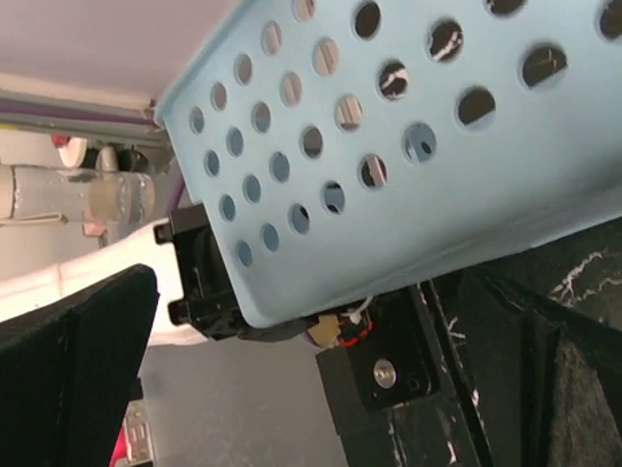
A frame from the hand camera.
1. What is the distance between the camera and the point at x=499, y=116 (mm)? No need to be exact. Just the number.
98
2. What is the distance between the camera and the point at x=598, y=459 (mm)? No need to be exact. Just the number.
75
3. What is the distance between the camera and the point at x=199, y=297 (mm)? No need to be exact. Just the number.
279
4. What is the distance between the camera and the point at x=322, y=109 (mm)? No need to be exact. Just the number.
129
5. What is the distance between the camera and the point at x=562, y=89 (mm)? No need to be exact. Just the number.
89
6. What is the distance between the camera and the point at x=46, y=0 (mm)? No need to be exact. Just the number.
469
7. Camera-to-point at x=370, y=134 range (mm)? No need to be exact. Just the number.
120
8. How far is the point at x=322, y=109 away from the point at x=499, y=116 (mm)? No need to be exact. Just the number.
46
